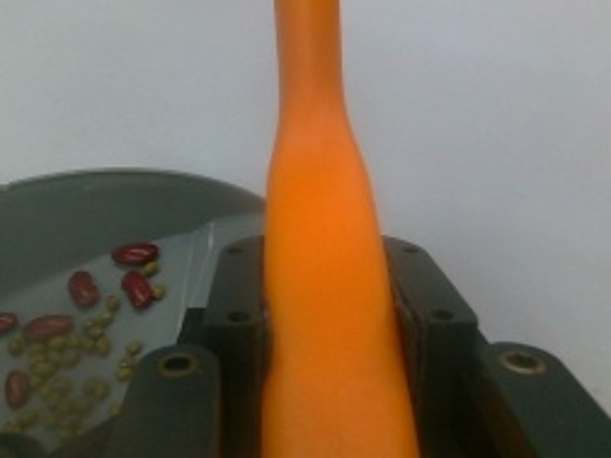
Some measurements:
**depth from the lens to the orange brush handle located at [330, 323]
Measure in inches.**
3.3 inches

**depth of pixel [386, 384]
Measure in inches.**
3.1 inches

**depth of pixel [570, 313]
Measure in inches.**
6.5 inches

